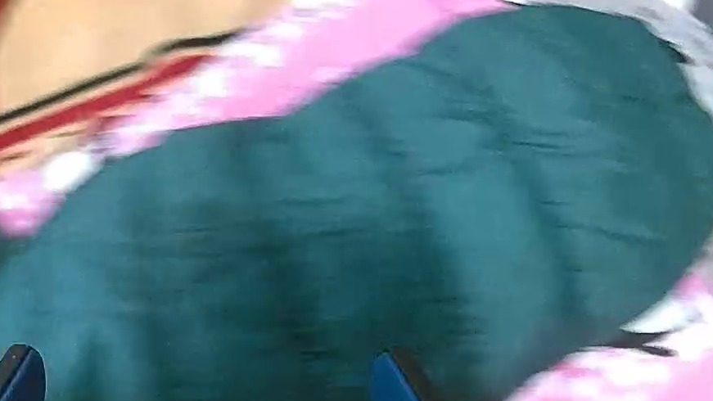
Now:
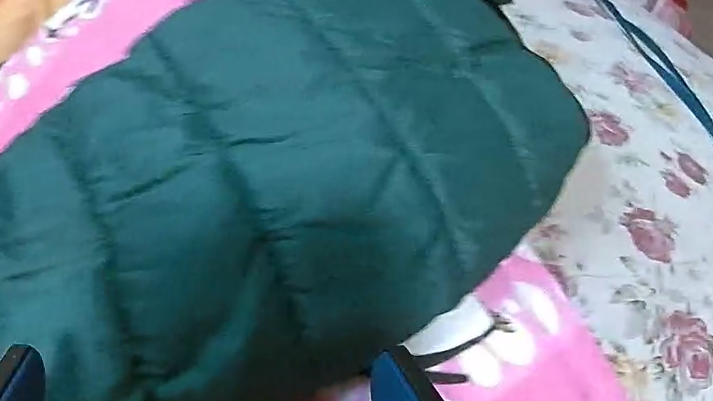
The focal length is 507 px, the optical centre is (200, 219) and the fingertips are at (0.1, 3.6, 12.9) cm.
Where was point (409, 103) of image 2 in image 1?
[632, 136]
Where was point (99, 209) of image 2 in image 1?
[399, 182]
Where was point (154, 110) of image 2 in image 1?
[447, 102]
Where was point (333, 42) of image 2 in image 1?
[583, 75]
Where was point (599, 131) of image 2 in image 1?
out of view
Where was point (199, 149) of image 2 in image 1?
[492, 144]
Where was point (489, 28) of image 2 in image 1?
[679, 82]
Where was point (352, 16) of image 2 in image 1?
[592, 55]
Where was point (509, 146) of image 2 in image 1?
[693, 183]
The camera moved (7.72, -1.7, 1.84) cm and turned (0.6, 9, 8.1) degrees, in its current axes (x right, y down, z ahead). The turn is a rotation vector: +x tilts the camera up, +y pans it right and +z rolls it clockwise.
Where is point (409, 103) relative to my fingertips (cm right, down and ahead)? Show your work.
In image 1: (632, 136)
Lens distortion: too large to triangulate
Depth ≈ 15.1 cm
Right of the camera ≈ 6.8 cm
Down from the camera ≈ -3.8 cm
From the fingertips = (right, down, depth) - fingertips = (6.8, -3.8, 15.1) - (0.1, 3.6, 12.9) = (6.7, -7.4, 2.2) cm
Would closing now pinch that exact spot? no
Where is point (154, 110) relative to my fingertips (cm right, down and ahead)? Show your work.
In image 1: (447, 102)
Lens distortion: too large to triangulate
Depth ≈ 17.4 cm
Right of the camera = (x - centre x) × depth / focal length = (154 - 200) × 17.4 / 507 = -1.6 cm
Down from the camera = (y - centre y) × depth / focal length = (110 - 219) × 17.4 / 507 = -3.7 cm
From the fingertips = (right, down, depth) - fingertips = (-1.6, -3.7, 17.4) - (0.1, 3.6, 12.9) = (-1.7, -7.3, 4.5) cm
Would closing now pinch that exact spot? no
